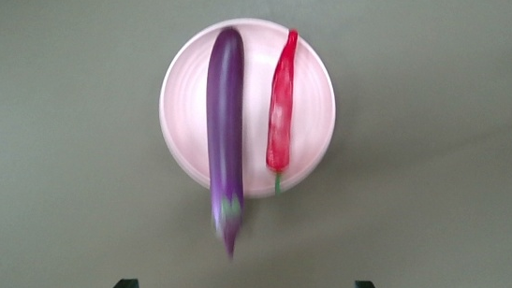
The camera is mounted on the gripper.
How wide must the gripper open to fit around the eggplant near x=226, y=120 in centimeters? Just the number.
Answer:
3.7
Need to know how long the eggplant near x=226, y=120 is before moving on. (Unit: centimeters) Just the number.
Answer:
23.7
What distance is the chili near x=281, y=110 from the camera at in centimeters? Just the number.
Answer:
39.2
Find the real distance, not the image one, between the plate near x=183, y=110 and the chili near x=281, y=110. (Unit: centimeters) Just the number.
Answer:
11.5
